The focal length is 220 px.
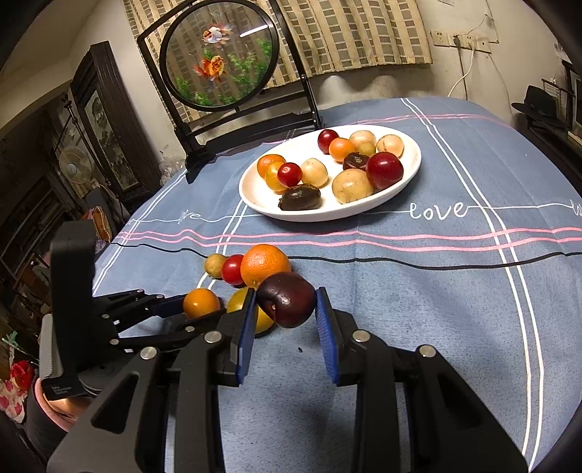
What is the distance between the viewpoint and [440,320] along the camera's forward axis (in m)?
0.124

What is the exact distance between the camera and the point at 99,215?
1.416 metres

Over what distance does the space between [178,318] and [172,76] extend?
54.8 cm

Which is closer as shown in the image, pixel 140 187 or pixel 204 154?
pixel 204 154

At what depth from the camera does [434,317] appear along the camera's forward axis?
0.128 m

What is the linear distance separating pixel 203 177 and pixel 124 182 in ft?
5.010

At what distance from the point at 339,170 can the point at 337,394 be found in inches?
10.95

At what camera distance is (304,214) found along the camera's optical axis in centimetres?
20.9

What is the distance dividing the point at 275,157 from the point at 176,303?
0.240 metres

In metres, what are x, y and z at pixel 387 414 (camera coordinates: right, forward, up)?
(0.026, 0.041, -0.046)

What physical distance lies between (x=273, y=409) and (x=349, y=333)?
9.8cm

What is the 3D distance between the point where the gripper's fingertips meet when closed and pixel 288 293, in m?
0.021

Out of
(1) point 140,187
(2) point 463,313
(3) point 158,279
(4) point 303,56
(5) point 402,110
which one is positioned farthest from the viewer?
(1) point 140,187

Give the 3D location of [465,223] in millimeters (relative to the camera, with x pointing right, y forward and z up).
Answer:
(171, 165, 13)

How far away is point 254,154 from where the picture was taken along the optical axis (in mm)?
475

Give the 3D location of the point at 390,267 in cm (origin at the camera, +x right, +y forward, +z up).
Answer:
(8.3, 16.8, -2.5)

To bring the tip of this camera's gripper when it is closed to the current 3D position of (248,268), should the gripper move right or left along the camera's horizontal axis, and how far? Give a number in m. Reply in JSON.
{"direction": "left", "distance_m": 0.034}

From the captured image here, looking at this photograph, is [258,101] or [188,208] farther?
[258,101]

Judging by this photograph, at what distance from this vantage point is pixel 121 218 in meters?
1.702

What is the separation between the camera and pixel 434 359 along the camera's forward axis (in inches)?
2.26

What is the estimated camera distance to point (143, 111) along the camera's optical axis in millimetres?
1172

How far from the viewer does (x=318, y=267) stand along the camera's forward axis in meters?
0.202

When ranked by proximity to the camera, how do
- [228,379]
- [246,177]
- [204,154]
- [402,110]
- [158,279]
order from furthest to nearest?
[204,154] → [402,110] → [246,177] → [158,279] → [228,379]

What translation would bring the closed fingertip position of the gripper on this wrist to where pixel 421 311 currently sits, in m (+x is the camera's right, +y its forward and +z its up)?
(0.094, 0.005, -0.017)

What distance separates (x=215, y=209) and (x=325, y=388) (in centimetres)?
30.5

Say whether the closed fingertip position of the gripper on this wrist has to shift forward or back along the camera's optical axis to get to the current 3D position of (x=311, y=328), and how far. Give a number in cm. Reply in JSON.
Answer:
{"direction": "forward", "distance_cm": 3.4}

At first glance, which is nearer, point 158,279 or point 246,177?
point 158,279
